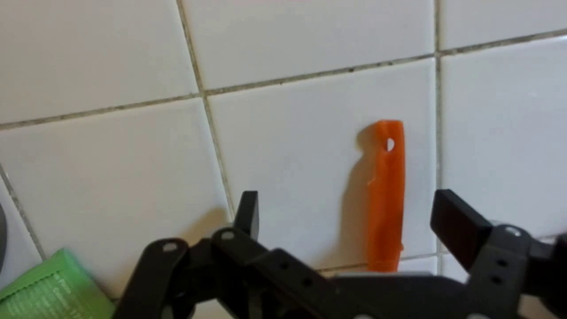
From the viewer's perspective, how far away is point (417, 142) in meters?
0.163

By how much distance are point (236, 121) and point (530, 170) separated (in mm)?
153

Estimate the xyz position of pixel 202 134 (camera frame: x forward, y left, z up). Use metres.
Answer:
(0.162, 0.042, 0.014)

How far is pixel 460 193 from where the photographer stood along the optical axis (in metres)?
0.173

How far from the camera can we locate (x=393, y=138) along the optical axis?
15.5cm

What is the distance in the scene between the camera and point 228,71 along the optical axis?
15.1cm

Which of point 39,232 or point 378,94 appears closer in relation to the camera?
point 378,94

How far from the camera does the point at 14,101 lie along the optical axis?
6.15 inches

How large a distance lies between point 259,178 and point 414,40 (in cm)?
9.9

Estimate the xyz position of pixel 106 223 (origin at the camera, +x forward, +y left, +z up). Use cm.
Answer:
(17.8, 9.9, -3.4)

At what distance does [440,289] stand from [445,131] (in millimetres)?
95

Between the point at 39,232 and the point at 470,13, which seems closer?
the point at 470,13

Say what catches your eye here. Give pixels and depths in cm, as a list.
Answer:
- bench [288,146]: 16.4 cm
- spatula handle [386,199]: 16.2 cm

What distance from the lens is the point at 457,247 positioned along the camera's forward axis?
0.137m

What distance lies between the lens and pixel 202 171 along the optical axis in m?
0.168

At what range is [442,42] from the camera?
0.147 metres
